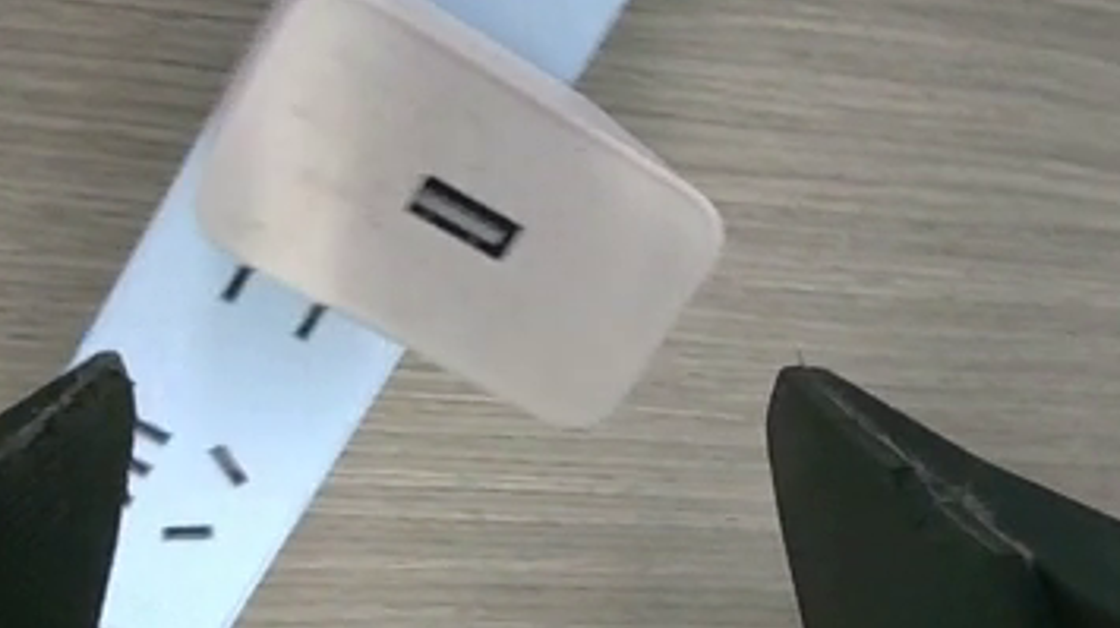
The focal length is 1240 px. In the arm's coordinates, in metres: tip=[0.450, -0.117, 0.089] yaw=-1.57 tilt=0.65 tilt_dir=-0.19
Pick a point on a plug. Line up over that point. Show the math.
Plug: pixel (405, 175)
Spot straight below the gripper: (461, 388)
Error right in the image ≈ -0.007 m
Error up in the image ≈ 0.027 m
Image right, in the arm's axes = (cos(yaw), sin(yaw)) = (cos(-1.57), sin(-1.57)) = (0.001, -1.000)
Image up, in the arm's axes = (-sin(yaw), cos(yaw)) = (1.000, 0.001)
Move = error right × image right + error up × image up = -0.007 × (0.001, -1.000) + 0.027 × (1.000, 0.001) = (0.027, 0.007) m
New position = tip + move = (0.450, -0.117) + (0.027, 0.007) = (0.477, -0.110) m
Distance to move = √(0.027² + 0.007²) = 0.028 m
Lined up before the move (within 0.02 m)? 0.028 ≥ 0.02, so no
